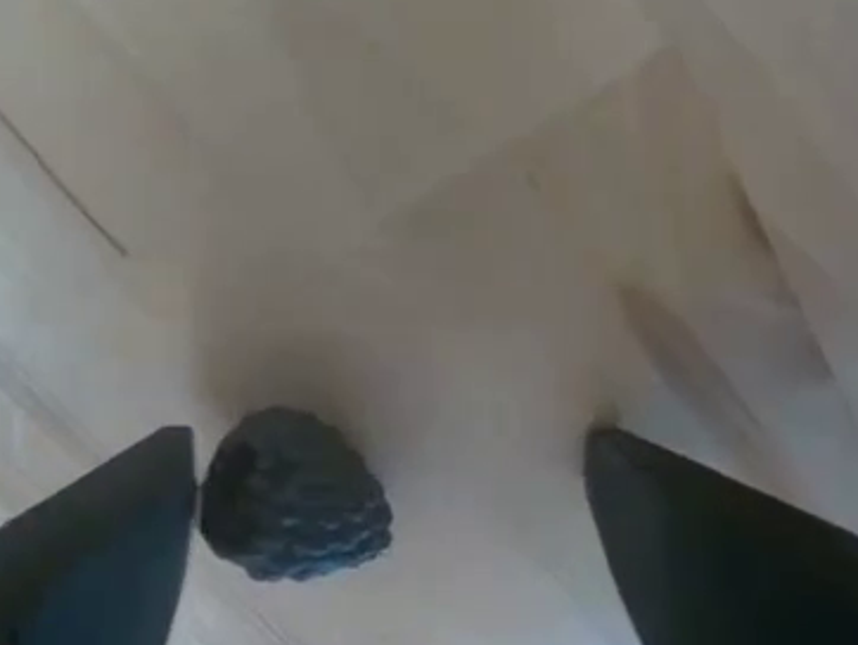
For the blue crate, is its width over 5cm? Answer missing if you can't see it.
missing
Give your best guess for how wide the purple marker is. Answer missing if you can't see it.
missing
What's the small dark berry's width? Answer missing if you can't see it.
About 2.4cm
